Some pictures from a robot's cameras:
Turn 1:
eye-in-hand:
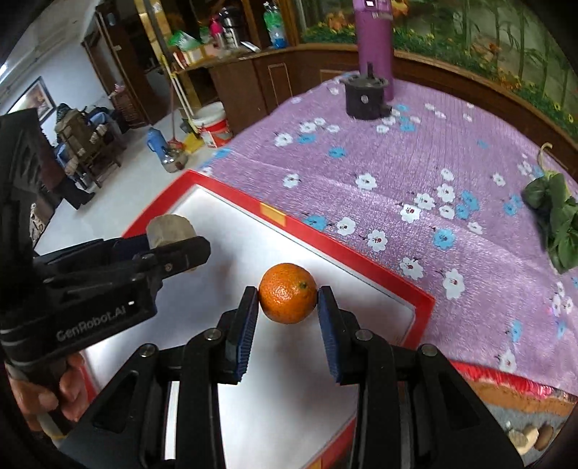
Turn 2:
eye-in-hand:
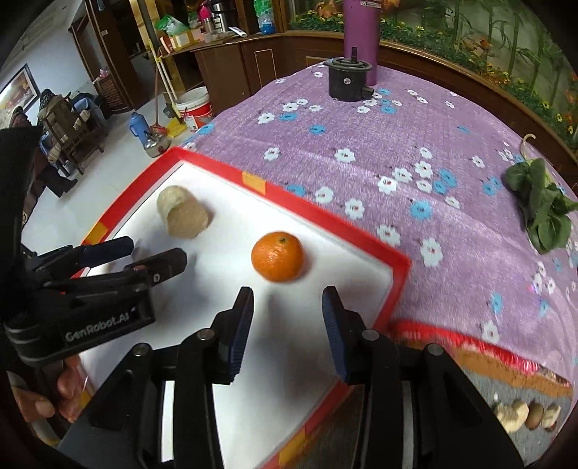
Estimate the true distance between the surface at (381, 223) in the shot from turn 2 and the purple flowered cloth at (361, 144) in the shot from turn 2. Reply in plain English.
The estimated distance from the purple flowered cloth at (361, 144) in the shot from turn 2 to the surface at (381, 223) in the shot from turn 2 is 0.107 m.
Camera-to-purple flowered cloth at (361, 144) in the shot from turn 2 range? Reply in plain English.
The camera sees the purple flowered cloth at (361, 144) in the shot from turn 2 at a depth of 0.225 m.
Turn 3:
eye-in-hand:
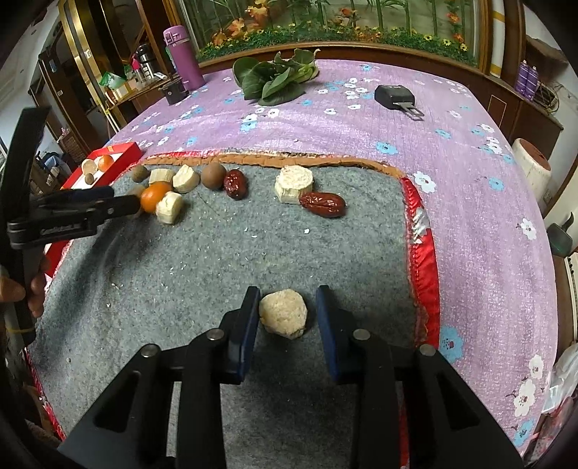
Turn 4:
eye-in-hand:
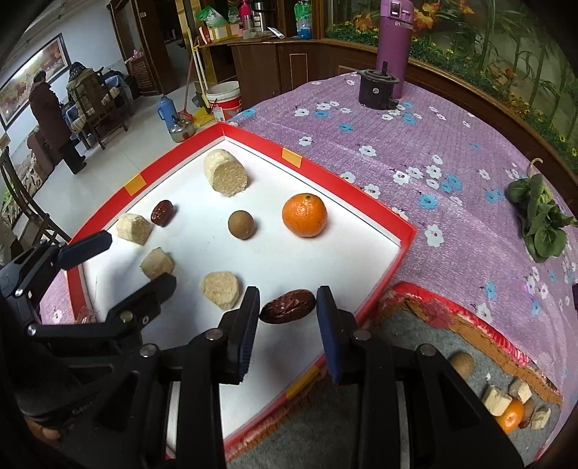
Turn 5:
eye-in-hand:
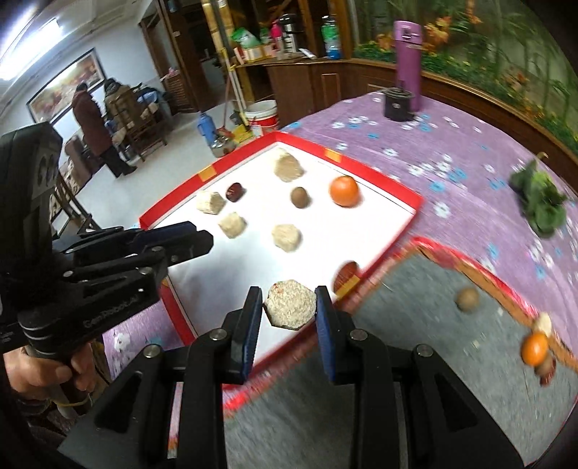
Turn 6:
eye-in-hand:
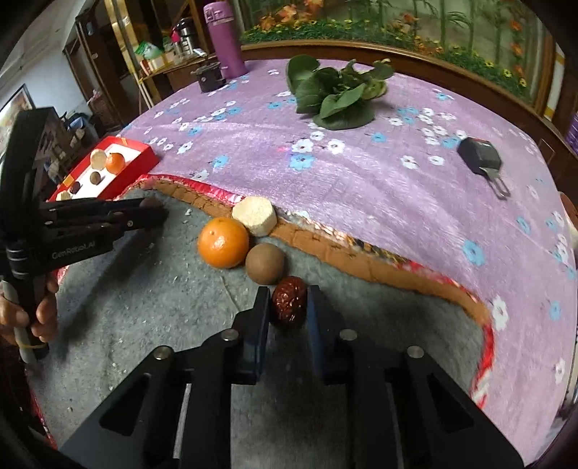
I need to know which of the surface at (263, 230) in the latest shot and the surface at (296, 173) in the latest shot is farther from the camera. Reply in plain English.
Comparing the surface at (296, 173) in the latest shot and the surface at (263, 230) in the latest shot, the more distant object is the surface at (296, 173) in the latest shot.
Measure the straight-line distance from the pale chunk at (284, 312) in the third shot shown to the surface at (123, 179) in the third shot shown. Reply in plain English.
A string stretched from the pale chunk at (284, 312) in the third shot shown to the surface at (123, 179) in the third shot shown would measure 0.296 m.
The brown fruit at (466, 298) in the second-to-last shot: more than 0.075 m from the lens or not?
Yes.
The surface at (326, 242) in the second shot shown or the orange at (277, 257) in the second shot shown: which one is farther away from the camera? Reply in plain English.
Depth comparison of the surface at (326, 242) in the second shot shown and the orange at (277, 257) in the second shot shown: the farther is the surface at (326, 242) in the second shot shown.
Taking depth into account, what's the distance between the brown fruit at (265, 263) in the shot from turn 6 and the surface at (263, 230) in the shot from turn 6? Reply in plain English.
The estimated distance from the surface at (263, 230) in the shot from turn 6 to the brown fruit at (265, 263) in the shot from turn 6 is 0.029 m.
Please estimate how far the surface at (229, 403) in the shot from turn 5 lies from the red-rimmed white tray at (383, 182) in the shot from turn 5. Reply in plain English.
The real-world distance between the surface at (229, 403) in the shot from turn 5 and the red-rimmed white tray at (383, 182) in the shot from turn 5 is approximately 0.270 m.
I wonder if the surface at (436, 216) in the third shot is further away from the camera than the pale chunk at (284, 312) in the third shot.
Yes.
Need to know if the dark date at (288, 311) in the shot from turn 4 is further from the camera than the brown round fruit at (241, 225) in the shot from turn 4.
No.
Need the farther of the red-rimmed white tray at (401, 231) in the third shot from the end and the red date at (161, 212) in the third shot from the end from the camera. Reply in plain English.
When the red-rimmed white tray at (401, 231) in the third shot from the end and the red date at (161, 212) in the third shot from the end are compared by camera distance, the farther is the red date.
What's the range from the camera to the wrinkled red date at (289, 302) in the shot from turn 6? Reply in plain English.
The distance from the camera to the wrinkled red date at (289, 302) in the shot from turn 6 is 0.110 m.
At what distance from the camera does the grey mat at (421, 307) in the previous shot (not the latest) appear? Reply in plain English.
The depth of the grey mat at (421, 307) in the previous shot (not the latest) is 0.157 m.
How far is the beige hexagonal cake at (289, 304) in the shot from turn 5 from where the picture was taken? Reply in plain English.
From the lens, the beige hexagonal cake at (289, 304) in the shot from turn 5 is about 0.109 m away.
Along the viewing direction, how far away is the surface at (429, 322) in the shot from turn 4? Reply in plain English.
Relative to the camera, the surface at (429, 322) in the shot from turn 4 sits at a depth of 0.130 m.
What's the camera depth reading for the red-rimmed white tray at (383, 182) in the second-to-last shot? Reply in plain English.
Looking through the camera, the red-rimmed white tray at (383, 182) in the second-to-last shot is about 0.235 m away.
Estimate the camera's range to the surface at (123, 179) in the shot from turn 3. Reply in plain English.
Seen from the camera, the surface at (123, 179) in the shot from turn 3 lies at a depth of 0.248 m.
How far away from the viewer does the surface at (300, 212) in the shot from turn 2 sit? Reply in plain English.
Looking through the camera, the surface at (300, 212) in the shot from turn 2 is about 0.168 m away.
